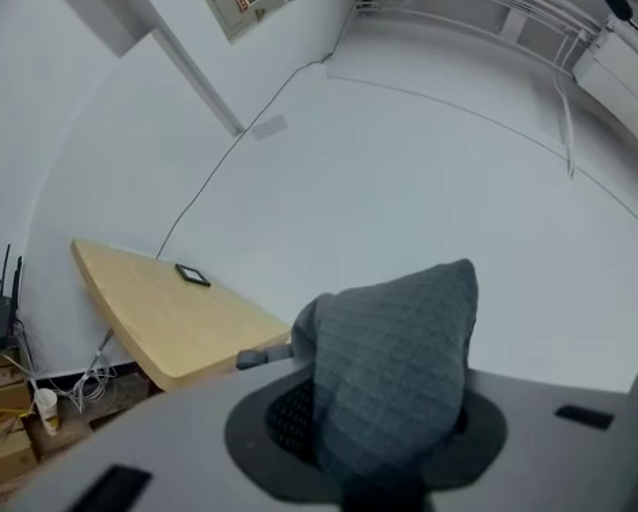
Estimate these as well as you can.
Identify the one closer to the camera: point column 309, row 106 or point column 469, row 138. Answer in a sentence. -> From the camera's viewpoint, the closer of point column 309, row 106 and point column 469, row 138 is point column 469, row 138.
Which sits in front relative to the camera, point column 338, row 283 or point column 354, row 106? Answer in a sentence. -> Between point column 354, row 106 and point column 338, row 283, the nearer to the camera turns out to be point column 338, row 283.
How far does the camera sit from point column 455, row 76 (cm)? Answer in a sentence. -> The camera is separated from point column 455, row 76 by 79.6 centimetres.
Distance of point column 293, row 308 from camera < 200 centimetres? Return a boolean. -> true
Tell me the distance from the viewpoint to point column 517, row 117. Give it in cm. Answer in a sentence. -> The distance between the lens and point column 517, row 117 is 66.8 centimetres.
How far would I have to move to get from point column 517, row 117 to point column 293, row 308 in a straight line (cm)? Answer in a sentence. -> A string stretched from point column 517, row 117 to point column 293, row 308 would measure 153.7 centimetres.
